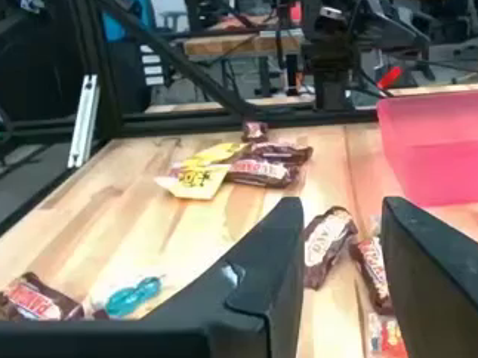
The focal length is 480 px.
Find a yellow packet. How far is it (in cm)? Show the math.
Pixel: (194, 182)
Edges: (157, 181), (221, 181)
Size in the image = 221 - 157 = 64 px
Physical size: about 8.0 cm
Depth = focal length * physical size / size in the image = 480 * 8.0 / 64 = 60.0 cm
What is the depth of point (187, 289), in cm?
6.4
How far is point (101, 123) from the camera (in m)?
0.783
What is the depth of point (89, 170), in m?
0.669
